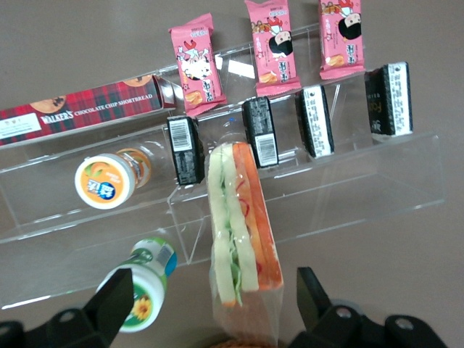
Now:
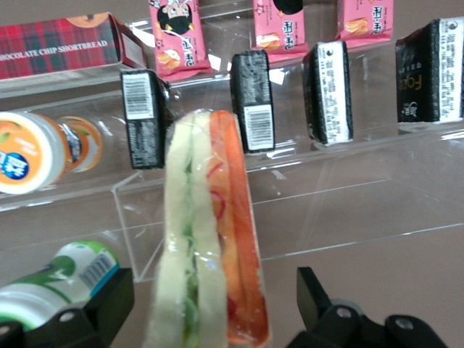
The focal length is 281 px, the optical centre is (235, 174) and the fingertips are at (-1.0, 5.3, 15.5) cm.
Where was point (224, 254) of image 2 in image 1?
[251, 237]
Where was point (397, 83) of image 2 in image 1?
[367, 105]
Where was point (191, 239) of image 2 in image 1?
[230, 230]
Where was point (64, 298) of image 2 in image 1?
[154, 273]
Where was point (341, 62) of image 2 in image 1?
[321, 100]
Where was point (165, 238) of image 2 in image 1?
[213, 230]
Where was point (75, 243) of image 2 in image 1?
[145, 239]
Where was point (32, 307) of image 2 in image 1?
[143, 278]
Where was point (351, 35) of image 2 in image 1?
[331, 67]
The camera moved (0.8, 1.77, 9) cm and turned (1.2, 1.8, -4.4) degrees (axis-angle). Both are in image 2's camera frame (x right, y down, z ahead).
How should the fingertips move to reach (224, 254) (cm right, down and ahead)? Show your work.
Match in image 1: (251, 237)
Lens distortion: small, but there's too little parallax to triangulate reliably
Depth ≈ 14.2 cm
Right of the camera = (x - centre x) · depth / focal length = (224 - 235) · 14.2 / 281 = -0.6 cm
Down from the camera = (y - centre y) · depth / focal length = (254 - 174) · 14.2 / 281 = 4.0 cm
From the fingertips = (right, down, depth) - fingertips = (-0.6, 4.0, 14.2) - (-1.0, 5.3, 15.5) = (0.4, -1.3, -1.3) cm
Would the fingertips close on that exact spot? maybe
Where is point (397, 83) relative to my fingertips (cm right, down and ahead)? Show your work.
Match in image 1: (367, 105)
Lens distortion: small
Corrected for the turn = (367, 105) rotated by (-1.2, -1.8, 4.4) degrees = (360, 122)
Shift in y = 122 - 83 = 39 px
Pixels from centre = 122 - 174 = -52 px
Depth = (focal length · move down - pixels from centre · move ahead) / shift = (281 · 1.77 - (-52) · 9) / 39 = (497.37 - (-468)) / 39 = 965.37 / 39 = 24.8 cm
Right of the camera ≈ 14.6 cm
Down from the camera ≈ -8.1 cm
From the fingertips = (right, down, depth) - fingertips = (14.6, -8.1, 24.8) - (-1.0, 5.3, 15.5) = (15.6, -13.4, 9.3) cm
Would the fingertips close on that exact spot? no
